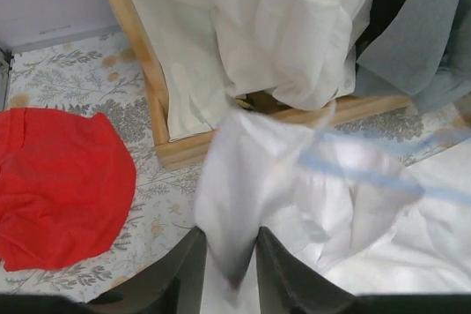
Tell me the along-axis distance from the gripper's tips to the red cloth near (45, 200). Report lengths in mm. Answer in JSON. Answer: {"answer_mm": 217}
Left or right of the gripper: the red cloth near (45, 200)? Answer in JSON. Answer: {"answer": "left"}
